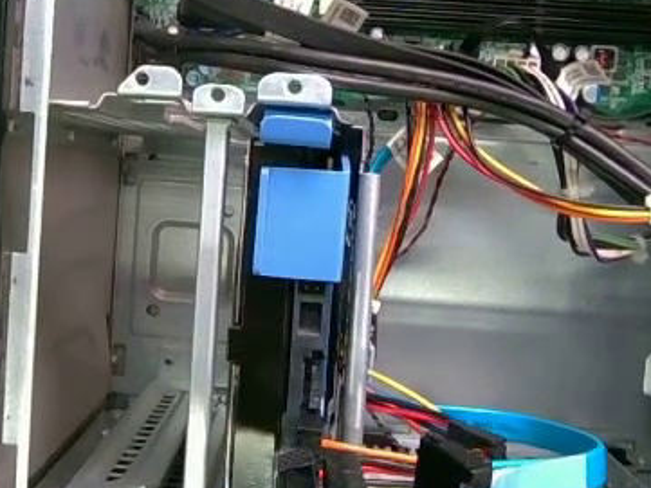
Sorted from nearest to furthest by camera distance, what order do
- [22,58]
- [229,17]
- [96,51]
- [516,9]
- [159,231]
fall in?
[22,58] → [229,17] → [96,51] → [516,9] → [159,231]

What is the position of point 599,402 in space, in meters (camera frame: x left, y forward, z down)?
(-0.124, 0.336, 0.071)

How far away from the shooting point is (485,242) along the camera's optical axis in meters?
0.33

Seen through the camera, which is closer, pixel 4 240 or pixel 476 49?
pixel 4 240

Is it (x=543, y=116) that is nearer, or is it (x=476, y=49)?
(x=543, y=116)

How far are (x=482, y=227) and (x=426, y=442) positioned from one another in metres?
0.18

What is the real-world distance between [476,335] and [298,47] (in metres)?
0.16

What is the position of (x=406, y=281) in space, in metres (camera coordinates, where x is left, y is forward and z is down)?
(-0.036, 0.329, 0.017)

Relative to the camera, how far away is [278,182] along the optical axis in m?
0.17

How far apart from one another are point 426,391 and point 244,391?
0.571ft

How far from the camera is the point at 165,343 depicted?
325mm

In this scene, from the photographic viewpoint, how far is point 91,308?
0.929ft

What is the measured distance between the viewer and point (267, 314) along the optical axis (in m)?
0.17

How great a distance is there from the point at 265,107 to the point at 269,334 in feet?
0.18

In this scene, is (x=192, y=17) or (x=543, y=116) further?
(x=192, y=17)

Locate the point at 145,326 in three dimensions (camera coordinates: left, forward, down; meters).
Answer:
(0.083, 0.324, 0.038)

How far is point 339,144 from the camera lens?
176mm

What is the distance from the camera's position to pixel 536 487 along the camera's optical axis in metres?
0.15

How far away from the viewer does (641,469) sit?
1.072ft

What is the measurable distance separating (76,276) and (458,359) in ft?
0.57

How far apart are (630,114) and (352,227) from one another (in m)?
0.18

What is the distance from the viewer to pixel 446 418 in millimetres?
210

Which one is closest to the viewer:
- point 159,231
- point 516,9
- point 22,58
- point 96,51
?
point 22,58
